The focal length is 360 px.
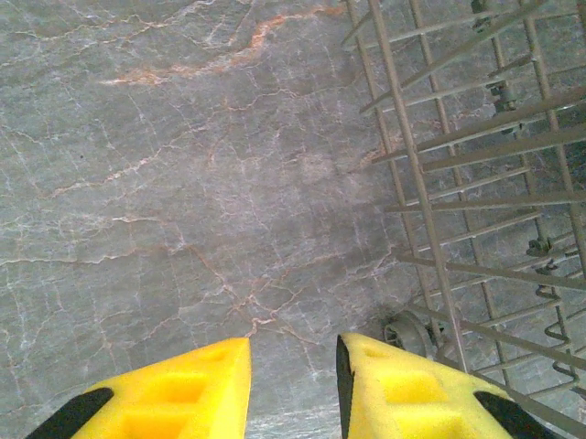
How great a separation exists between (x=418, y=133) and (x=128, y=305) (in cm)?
22.5

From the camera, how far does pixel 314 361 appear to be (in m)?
0.235

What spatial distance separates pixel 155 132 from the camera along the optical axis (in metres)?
0.212

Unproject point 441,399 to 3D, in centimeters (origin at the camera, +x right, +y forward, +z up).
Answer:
(2.7, 6.4, -3.2)

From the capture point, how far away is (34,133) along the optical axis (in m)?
0.194

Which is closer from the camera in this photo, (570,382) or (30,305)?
(30,305)

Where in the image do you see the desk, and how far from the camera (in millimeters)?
(164, 183), 212 millimeters

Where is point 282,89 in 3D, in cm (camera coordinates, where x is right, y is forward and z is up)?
(-0.4, 23.5, 8.6)

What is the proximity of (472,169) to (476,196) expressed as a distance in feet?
0.068

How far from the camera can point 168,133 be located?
8.41 inches

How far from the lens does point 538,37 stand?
0.298 metres

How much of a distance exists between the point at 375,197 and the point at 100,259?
0.178 meters

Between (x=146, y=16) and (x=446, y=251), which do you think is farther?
(x=446, y=251)

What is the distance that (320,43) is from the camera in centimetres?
24.3

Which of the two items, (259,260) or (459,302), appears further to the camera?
(459,302)

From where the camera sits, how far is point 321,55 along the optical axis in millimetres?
243

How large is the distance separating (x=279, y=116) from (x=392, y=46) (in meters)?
0.103

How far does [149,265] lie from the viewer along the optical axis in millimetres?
209
